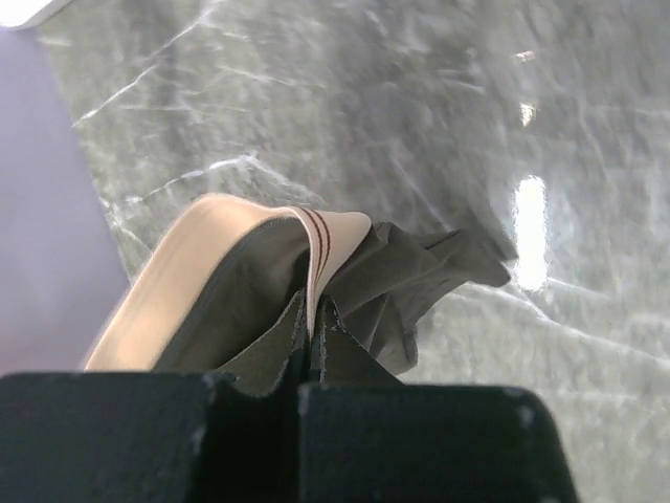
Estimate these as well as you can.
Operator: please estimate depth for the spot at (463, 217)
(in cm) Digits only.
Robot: 27.1
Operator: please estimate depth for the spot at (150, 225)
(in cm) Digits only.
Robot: 45.9
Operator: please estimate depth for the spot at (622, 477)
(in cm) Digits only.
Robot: 28.1
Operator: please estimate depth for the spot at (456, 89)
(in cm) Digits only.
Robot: 24.3
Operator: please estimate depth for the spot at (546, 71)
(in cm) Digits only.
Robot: 21.7
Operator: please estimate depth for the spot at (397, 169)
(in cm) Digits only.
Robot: 28.2
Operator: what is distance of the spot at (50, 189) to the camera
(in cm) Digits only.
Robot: 45.6
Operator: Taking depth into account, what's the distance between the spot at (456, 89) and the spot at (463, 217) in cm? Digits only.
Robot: 8.0
